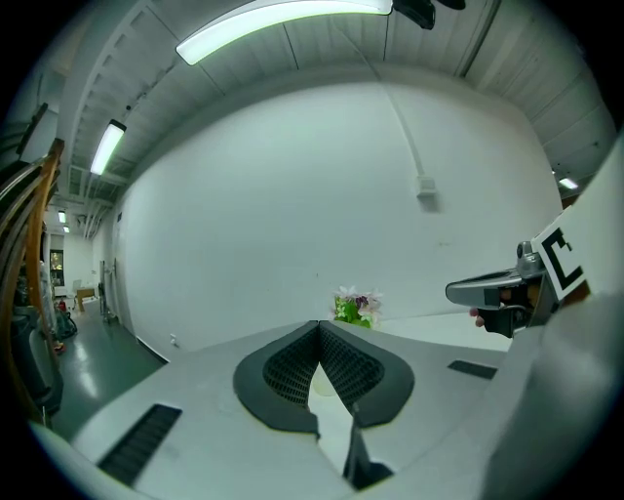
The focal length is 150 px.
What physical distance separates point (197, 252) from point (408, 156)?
4.127 ft

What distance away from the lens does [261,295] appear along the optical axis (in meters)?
0.66

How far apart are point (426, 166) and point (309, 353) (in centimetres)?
85.0

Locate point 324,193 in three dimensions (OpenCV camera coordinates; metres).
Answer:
(0.041, -0.250, 0.631)

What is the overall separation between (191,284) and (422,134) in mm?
1594

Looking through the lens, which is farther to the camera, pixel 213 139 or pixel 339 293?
pixel 213 139

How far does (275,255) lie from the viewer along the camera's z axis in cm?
65.6

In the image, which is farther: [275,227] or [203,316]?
[203,316]

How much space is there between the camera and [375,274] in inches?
22.61

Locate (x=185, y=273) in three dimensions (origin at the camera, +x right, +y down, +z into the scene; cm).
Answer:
(-83.6, 15.7, 76.6)

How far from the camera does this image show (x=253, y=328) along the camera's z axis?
65.8cm

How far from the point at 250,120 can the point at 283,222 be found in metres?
0.79

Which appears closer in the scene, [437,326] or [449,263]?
[437,326]

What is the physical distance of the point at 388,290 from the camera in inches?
22.10

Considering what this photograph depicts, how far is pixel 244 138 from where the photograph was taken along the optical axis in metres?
0.74

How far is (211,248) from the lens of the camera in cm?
73.0

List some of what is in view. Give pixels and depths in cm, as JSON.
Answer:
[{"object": "flowers", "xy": [355, 307], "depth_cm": 40.4}]

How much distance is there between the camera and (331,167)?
63.2cm
